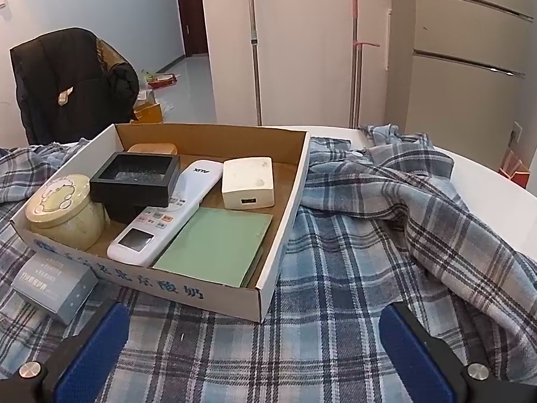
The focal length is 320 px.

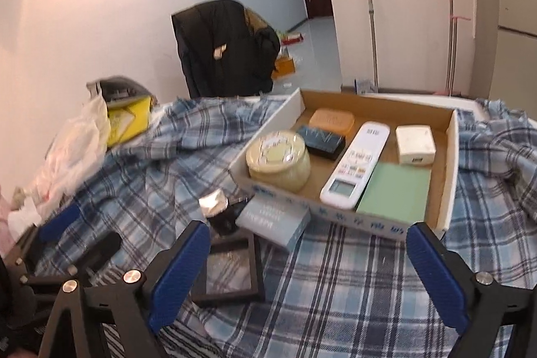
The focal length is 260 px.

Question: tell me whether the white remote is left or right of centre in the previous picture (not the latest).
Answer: Left

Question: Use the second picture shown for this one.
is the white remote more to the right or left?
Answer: Right

